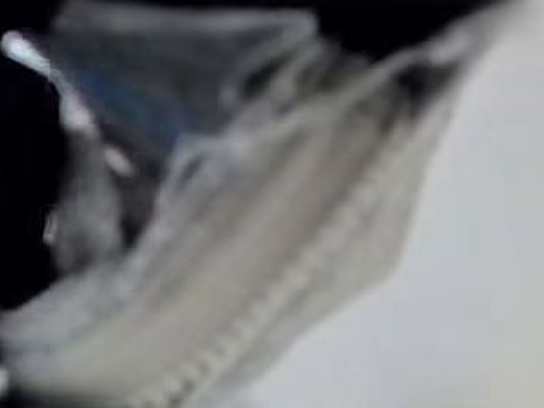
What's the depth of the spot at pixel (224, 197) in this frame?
About 7.4 centimeters.

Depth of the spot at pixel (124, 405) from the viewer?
About 8.0 centimeters.

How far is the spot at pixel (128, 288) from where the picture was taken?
About 7.2 centimeters.

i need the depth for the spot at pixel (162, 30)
About 6.6 centimeters.

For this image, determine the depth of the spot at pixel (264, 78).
About 7.2 centimeters.

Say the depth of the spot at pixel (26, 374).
About 7.5 centimeters.

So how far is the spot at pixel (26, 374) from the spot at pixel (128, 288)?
About 2.0 centimeters.

